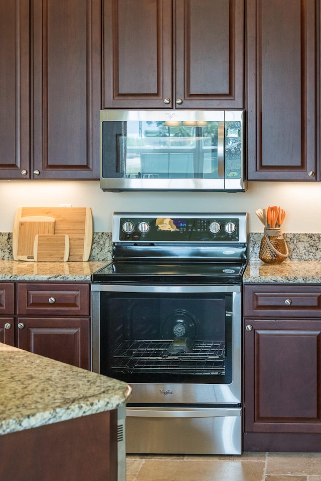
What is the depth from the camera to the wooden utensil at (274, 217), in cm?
297.1
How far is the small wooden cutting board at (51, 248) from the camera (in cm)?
318.0
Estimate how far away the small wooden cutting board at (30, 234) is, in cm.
324.6
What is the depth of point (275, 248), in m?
2.959
